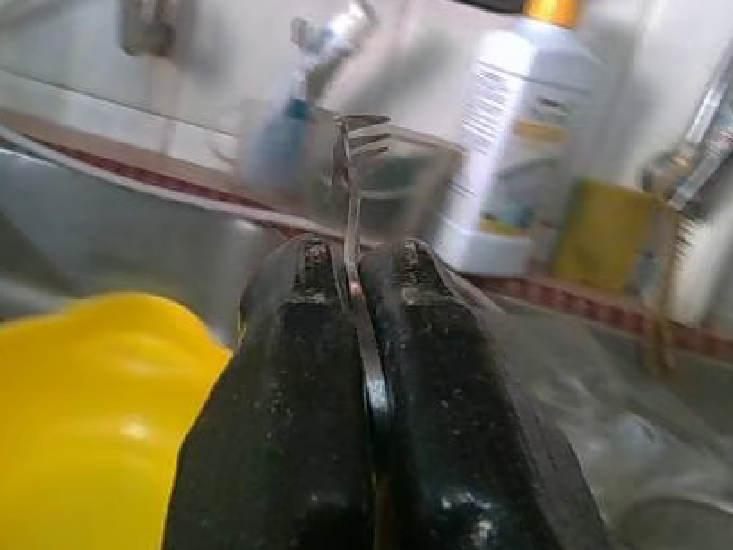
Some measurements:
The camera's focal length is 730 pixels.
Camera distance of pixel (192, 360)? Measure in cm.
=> Approx. 26.4 centimetres
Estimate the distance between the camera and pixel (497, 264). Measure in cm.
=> Approx. 60.1 centimetres
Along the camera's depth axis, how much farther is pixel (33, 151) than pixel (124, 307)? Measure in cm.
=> Approx. 34.4 centimetres
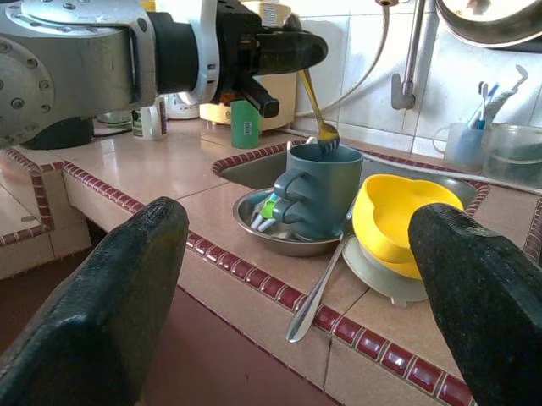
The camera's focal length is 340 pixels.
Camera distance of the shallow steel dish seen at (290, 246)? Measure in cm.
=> Approx. 33.3 centimetres
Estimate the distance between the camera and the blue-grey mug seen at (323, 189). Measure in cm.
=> Approx. 33.6 centimetres
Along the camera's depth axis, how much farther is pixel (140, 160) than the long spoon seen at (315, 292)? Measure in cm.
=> Approx. 34.2 centimetres
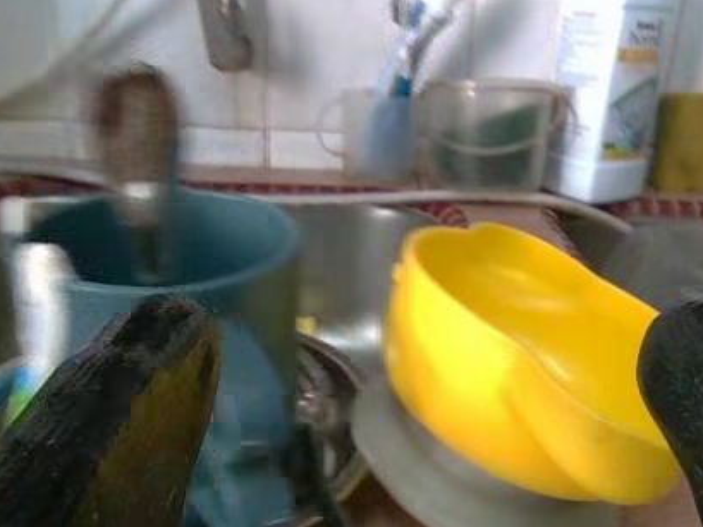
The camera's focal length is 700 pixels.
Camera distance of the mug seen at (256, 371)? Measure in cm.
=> Approx. 17.0 centimetres
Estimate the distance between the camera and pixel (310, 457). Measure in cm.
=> Approx. 21.5 centimetres
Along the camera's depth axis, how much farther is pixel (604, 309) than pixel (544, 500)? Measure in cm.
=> Approx. 6.3 centimetres
